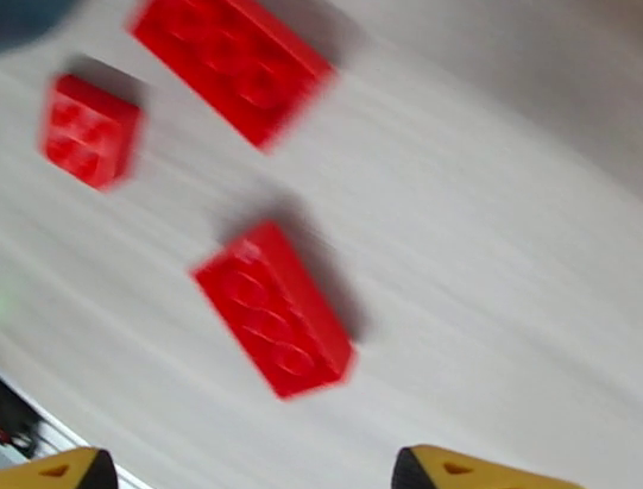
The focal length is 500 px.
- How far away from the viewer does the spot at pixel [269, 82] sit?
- 5.7 in
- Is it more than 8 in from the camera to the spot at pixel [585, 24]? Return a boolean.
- false
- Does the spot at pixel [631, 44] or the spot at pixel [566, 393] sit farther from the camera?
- the spot at pixel [566, 393]
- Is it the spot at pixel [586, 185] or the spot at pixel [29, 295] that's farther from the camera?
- the spot at pixel [29, 295]
